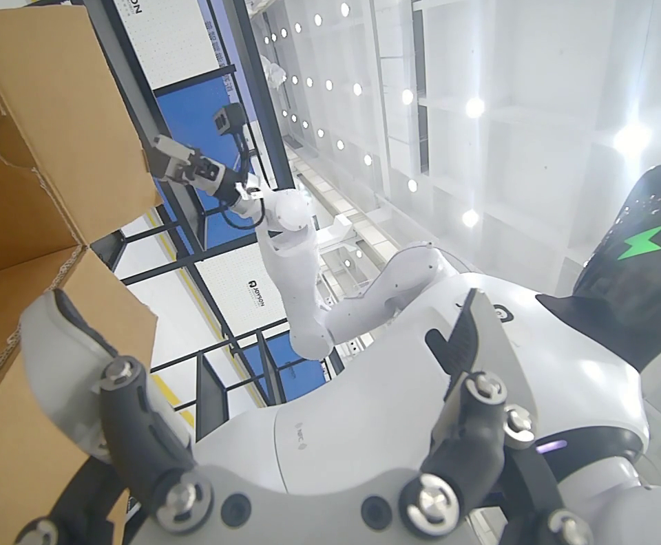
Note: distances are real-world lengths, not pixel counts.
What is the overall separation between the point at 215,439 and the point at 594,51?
4311 millimetres

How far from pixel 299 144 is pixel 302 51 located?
1814 millimetres

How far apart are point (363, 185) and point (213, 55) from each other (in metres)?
4.74

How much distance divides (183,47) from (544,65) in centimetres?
353.2

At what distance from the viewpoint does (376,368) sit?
0.47 m

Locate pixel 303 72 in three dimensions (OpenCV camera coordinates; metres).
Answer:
(-0.545, -4.146, 6.789)

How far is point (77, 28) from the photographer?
311 mm

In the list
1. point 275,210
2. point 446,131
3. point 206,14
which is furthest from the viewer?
point 446,131

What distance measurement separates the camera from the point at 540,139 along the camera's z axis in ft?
12.68

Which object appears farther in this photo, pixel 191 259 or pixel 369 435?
pixel 191 259

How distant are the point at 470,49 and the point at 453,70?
0.35 m

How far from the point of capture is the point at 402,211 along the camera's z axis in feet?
20.60

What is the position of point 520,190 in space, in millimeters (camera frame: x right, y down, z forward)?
(2430, -1042, 4328)

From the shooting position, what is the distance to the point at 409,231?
20.176 ft

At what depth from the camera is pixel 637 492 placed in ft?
0.95

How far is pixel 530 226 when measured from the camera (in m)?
4.28

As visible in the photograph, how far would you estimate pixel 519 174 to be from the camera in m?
4.26

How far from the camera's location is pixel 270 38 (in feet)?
22.17

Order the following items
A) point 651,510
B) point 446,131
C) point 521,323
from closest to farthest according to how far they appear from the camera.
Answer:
point 651,510 < point 521,323 < point 446,131

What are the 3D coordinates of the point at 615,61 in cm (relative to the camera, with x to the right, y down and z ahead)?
(256.5, -189.2, 292.8)

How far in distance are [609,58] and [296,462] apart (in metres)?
4.22

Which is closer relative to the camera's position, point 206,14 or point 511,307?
point 511,307

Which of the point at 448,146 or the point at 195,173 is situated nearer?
the point at 195,173
